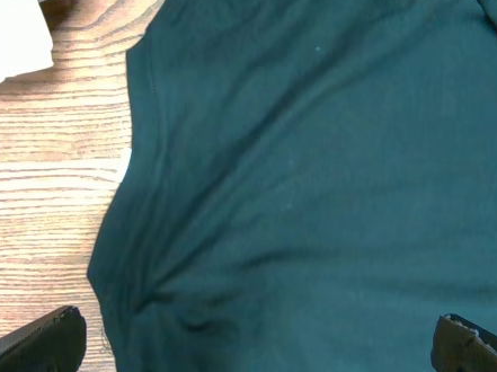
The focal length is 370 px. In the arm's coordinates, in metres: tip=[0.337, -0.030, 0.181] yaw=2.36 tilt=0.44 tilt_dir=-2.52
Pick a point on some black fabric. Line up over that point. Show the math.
Black fabric: pixel (369, 191)
Where the gripper would land: (240, 235)
Gap right in the image ≈ 0.101 m
Gap up in the image ≈ 0.036 m
Image right, in the arm's axes = (cos(yaw), sin(yaw)) = (cos(2.36), sin(2.36)) = (-0.710, 0.704)
Image up, in the arm's axes = (-sin(yaw), cos(yaw)) = (-0.704, -0.710)
Move = gap right × image right + gap up × image up = 0.101 × (-0.710, 0.704) + 0.036 × (-0.704, -0.710) = (-0.097, 0.046) m
Goal = tip + move = (0.337, -0.030) + (-0.097, 0.046) = (0.240, 0.016) m
Length of the move = √((-0.097)² + 0.046²) = 0.107 m
Lined up already (within 0.02 m)? 0.107 ≥ 0.02, so no
